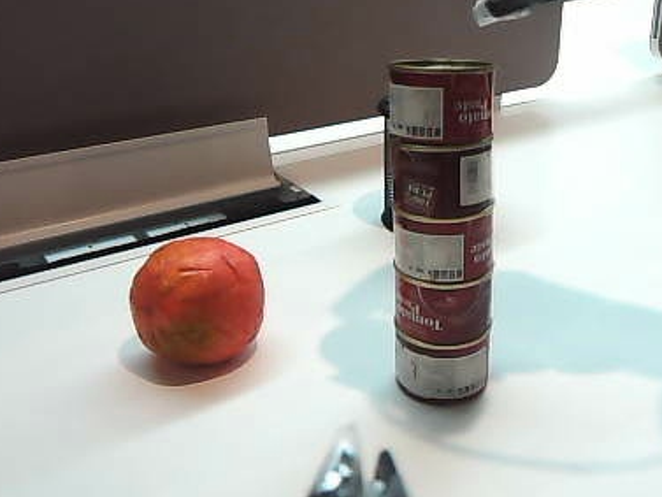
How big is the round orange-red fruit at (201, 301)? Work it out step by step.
Real size ≈ 7.0 cm
Opposite edges: (130, 301), (264, 301)
Apparent size = 264 - 130 = 134 px
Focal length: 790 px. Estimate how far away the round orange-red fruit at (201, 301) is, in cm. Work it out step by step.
Depth = focal length · real size / apparent size = 790 · 7.0 / 134 = 41.3 cm
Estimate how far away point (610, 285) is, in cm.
55.6
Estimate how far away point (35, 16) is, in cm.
62.8
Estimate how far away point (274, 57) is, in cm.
76.3
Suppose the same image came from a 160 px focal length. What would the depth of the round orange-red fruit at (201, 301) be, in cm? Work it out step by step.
Depth = focal length · real size / apparent size = 160 · 7.0 / 134 = 8.4 cm
